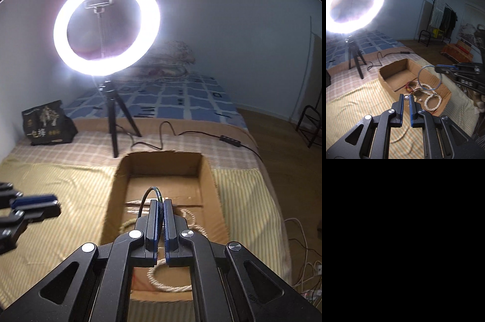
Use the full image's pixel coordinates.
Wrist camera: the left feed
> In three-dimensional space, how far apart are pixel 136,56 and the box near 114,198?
29.4 centimetres.
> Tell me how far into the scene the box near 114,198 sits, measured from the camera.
24.8 centimetres.
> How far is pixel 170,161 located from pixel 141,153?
6.4 centimetres.
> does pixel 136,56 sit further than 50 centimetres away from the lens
Nope.
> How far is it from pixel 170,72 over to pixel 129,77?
30.1 centimetres.
